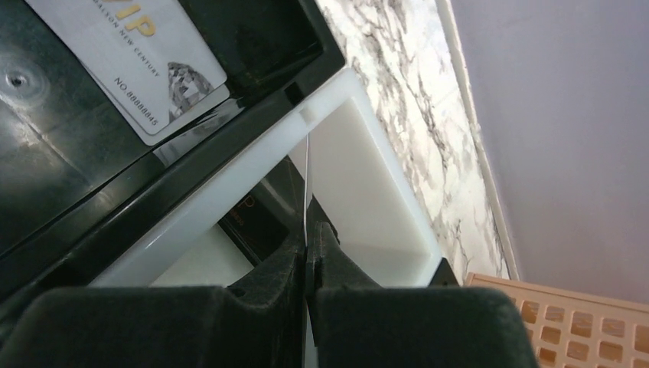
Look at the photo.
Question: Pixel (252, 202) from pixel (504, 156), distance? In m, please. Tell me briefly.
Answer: Best guess: 0.36 m.

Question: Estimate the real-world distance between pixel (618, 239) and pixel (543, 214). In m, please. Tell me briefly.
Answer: That's roughly 0.08 m.

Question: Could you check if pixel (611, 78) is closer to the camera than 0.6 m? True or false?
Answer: true

